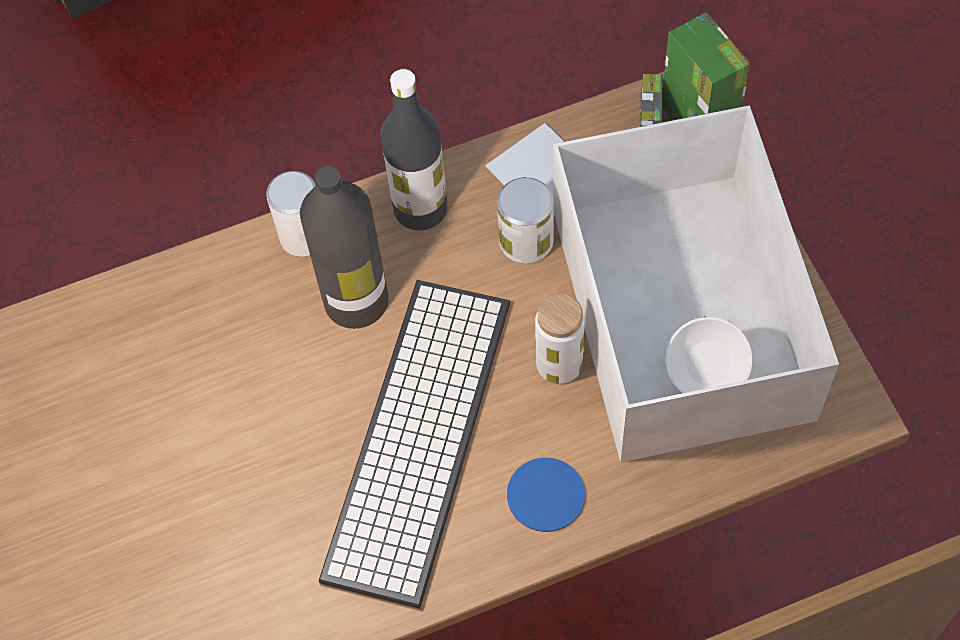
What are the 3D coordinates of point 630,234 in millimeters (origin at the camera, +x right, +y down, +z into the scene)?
(205, -117, 2186)

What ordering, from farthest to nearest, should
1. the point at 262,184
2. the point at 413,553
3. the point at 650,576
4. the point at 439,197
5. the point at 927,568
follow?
the point at 262,184, the point at 650,576, the point at 439,197, the point at 413,553, the point at 927,568

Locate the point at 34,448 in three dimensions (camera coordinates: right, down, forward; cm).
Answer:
(-57.8, 16.7, 207.9)

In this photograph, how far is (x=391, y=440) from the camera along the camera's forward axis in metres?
2.047

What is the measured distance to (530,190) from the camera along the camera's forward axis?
82.62 inches

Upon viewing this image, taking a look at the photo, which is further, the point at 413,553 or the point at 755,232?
the point at 755,232

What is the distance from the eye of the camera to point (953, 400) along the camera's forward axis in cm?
296.3

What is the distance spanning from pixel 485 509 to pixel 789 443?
1.302ft

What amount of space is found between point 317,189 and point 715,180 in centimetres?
61.0

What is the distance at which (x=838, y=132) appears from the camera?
323.8cm

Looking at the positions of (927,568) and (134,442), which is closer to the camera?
(927,568)

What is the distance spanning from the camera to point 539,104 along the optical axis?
10.815 ft

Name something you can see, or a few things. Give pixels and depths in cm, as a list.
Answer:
- coaster (545, 494): 201.9 cm

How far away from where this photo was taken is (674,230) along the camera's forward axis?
2.186 metres

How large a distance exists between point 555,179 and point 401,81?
0.274 metres

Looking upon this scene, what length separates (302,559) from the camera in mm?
1997

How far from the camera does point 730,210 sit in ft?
7.208

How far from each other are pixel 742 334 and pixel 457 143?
134.7 cm
